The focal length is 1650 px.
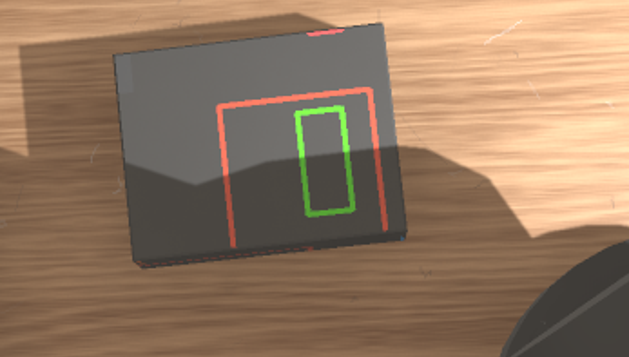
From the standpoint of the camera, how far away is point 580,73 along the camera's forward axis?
583 millimetres

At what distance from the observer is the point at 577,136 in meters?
0.579

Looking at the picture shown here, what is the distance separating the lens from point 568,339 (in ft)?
1.415

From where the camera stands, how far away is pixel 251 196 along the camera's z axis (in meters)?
0.550

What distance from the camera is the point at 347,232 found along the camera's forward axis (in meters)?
0.547

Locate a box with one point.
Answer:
[260,147]

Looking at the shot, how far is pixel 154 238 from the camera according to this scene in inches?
21.59
